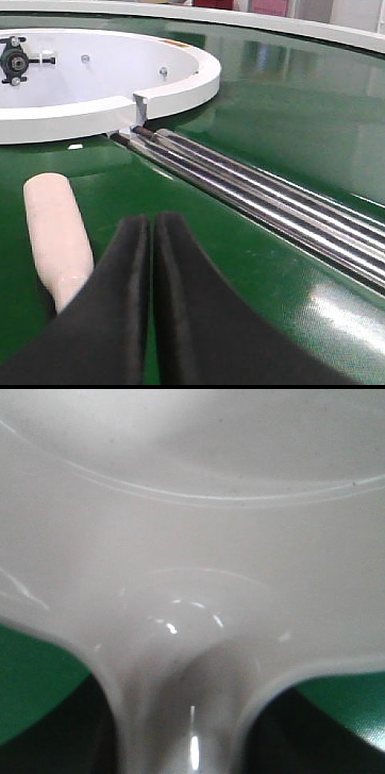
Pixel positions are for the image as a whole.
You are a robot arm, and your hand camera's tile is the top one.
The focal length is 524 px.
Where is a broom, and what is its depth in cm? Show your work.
Location: (58, 234)
Edges: (31, 247), (86, 234)
Size in pixels = sqrt((86 - 31)^2 + (247 - 234)^2) = 57 px
Real size ≈ 3.8 cm
Depth = focal length * real size / size in pixels = 524 * 3.8 / 57 = 34.9 cm
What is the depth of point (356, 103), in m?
0.874
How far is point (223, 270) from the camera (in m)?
0.425
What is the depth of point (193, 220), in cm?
49.6
